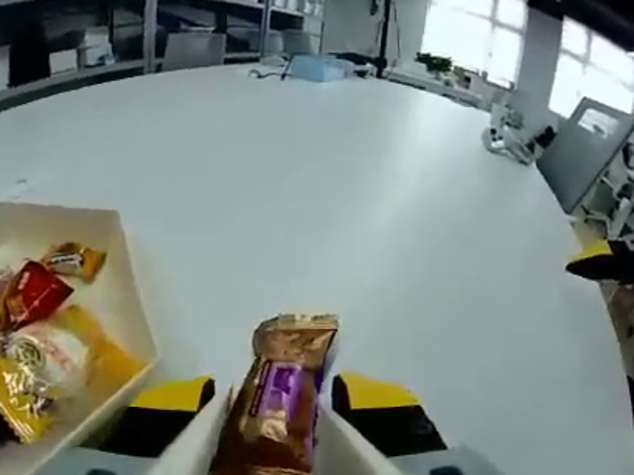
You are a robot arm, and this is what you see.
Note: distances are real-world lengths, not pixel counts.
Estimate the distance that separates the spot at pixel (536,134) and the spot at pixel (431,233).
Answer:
531.3 centimetres.
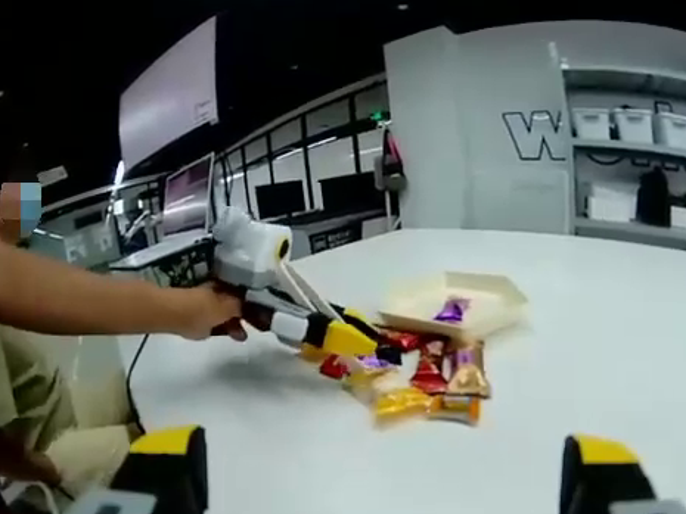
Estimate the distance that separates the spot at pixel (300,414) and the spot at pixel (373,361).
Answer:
9.7 centimetres.
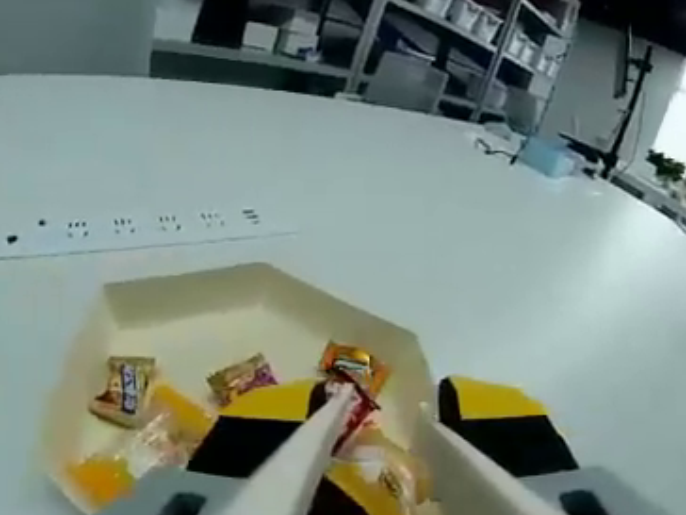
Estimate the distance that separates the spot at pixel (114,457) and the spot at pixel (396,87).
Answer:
240.3 centimetres.
